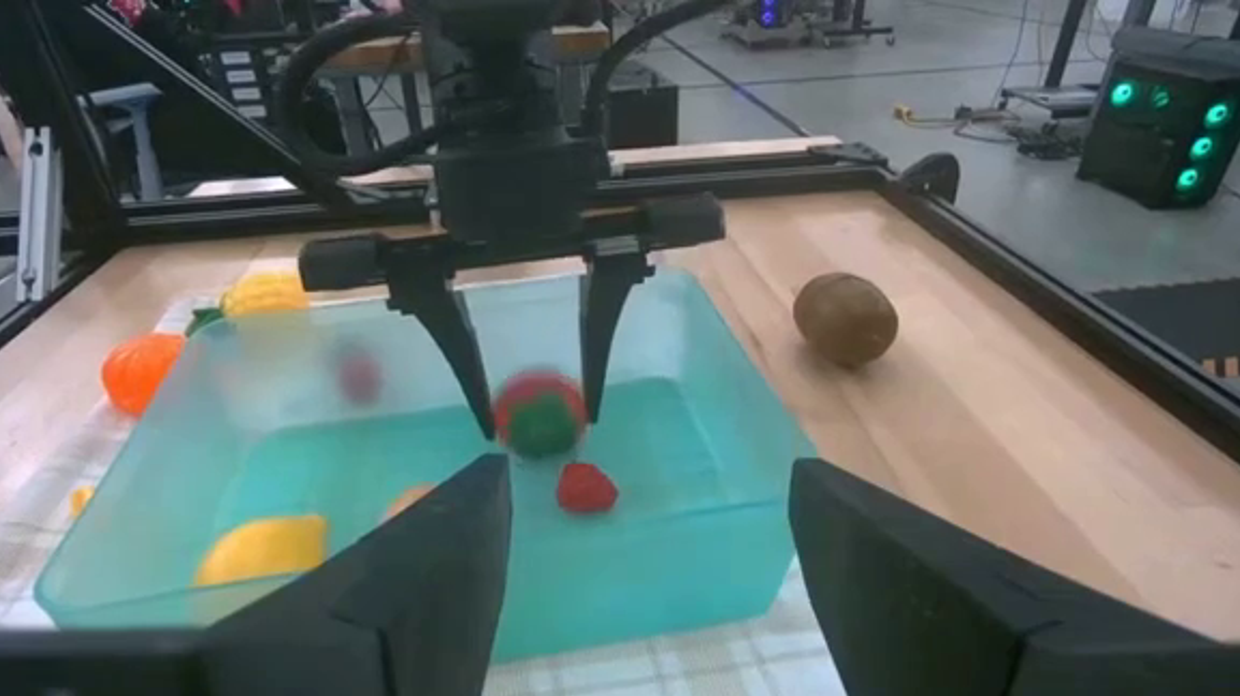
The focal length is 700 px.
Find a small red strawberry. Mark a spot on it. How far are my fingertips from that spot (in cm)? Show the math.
Where the fingertips would meet: at (657, 504), depth: about 10.9 cm
Small red strawberry: at (585, 493), depth: about 30.8 cm
Ahead = object depth - fingertip depth = 30.8 - 10.9 = 19.9 cm
Right of the fingertips: about -1.2 cm
Down from the fingertips: about 2.9 cm
Distance = sqrt(ahead^2 + right^2 + down^2) = sqrt(19.9^2 + (-1.2)^2 + 2.9^2) = 20.1 cm
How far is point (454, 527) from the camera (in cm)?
7.9
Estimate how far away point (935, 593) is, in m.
0.071
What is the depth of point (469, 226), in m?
0.263
